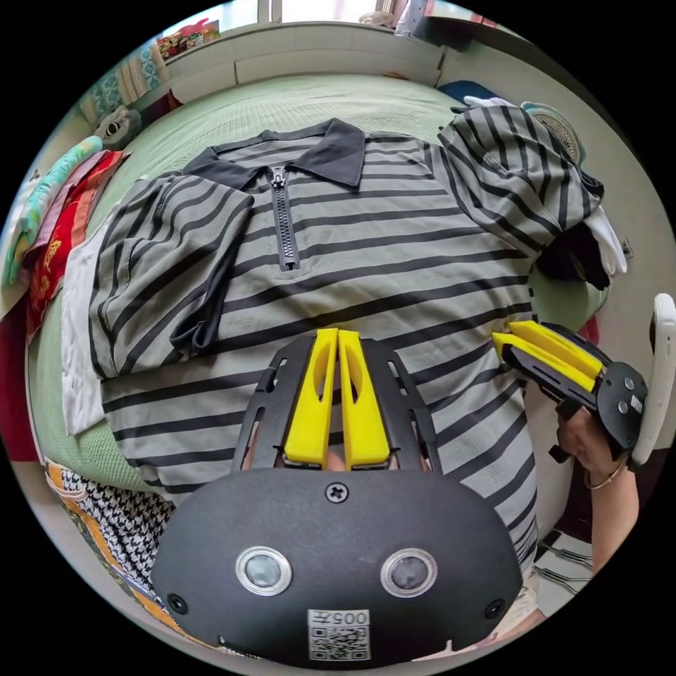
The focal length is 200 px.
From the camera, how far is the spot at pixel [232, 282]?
180 mm

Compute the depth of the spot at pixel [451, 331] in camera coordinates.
173 mm

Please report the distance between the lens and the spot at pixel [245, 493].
44 mm

